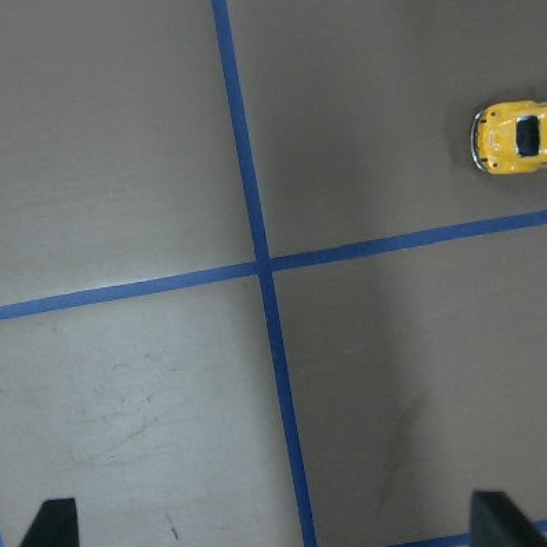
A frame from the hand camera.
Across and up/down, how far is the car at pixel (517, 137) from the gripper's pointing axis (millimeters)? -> 186 millimeters right / 125 millimeters up
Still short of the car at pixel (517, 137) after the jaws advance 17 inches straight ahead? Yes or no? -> no
